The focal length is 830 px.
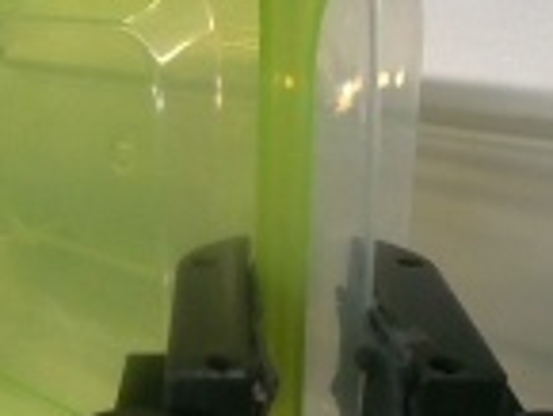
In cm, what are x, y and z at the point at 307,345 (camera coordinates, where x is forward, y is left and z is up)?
(9.1, -0.3, -1.5)

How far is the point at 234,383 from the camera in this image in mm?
72

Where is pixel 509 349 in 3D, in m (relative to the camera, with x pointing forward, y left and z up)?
(0.210, -0.058, -0.036)

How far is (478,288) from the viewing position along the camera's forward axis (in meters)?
0.221

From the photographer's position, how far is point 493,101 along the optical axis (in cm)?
23.2

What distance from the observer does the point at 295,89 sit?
84mm

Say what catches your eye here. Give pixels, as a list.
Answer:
- container [40,162]

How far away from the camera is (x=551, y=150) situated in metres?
0.230

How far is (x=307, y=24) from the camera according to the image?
0.274 feet

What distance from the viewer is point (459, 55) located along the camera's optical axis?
244 millimetres

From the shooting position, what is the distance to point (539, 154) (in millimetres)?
232
